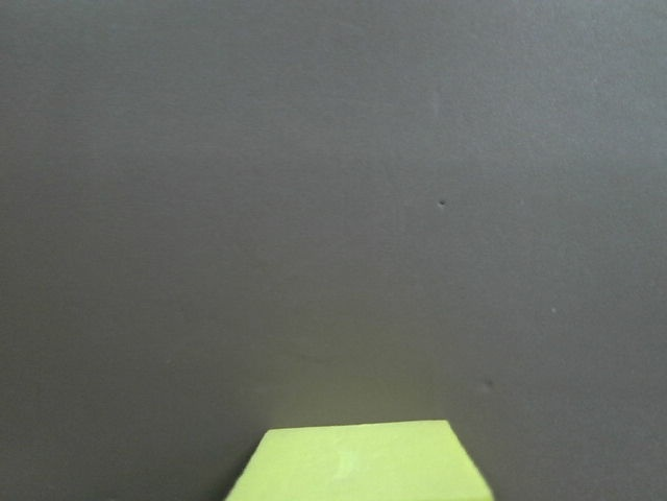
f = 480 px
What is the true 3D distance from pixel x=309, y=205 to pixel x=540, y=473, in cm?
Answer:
12 cm
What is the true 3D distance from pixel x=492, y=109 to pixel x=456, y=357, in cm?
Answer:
9 cm
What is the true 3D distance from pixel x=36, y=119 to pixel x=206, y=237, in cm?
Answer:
8 cm
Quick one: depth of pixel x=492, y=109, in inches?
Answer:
7 in
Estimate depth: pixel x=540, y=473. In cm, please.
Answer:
16 cm
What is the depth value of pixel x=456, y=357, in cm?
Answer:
17 cm
